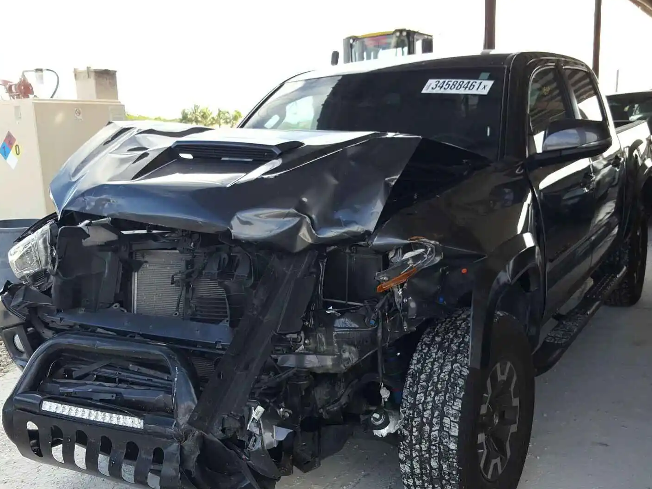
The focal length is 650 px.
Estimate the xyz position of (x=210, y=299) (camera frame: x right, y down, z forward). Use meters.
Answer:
(-0.41, 0.20, 2.32)

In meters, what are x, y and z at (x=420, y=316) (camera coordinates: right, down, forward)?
(0.31, 0.23, 2.09)

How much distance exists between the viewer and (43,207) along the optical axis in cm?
555

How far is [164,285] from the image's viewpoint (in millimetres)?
2412

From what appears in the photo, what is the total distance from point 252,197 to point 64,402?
93 cm

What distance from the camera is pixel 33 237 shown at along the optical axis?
2514 millimetres

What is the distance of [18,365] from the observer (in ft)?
8.08

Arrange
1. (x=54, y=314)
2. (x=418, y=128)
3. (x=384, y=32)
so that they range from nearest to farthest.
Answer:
(x=54, y=314)
(x=418, y=128)
(x=384, y=32)

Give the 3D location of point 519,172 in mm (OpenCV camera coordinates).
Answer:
(808, -302, 2698)

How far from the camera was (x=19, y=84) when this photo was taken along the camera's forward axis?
6018 millimetres

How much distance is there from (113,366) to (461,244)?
1.27m

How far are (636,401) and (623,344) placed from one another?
94cm

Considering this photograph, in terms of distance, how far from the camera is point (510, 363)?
2.38 m

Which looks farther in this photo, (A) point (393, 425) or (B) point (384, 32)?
(B) point (384, 32)

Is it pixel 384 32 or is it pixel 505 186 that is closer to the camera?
pixel 505 186

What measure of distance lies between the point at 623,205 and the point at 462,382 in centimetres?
278

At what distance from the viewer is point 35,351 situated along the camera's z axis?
7.42 feet

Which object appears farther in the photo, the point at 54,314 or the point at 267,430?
the point at 54,314

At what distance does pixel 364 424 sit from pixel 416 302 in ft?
1.73

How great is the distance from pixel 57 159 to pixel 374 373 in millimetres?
4316

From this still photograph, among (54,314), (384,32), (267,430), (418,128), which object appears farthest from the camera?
(384,32)

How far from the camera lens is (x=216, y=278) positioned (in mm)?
2212

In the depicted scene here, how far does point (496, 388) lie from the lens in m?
2.30
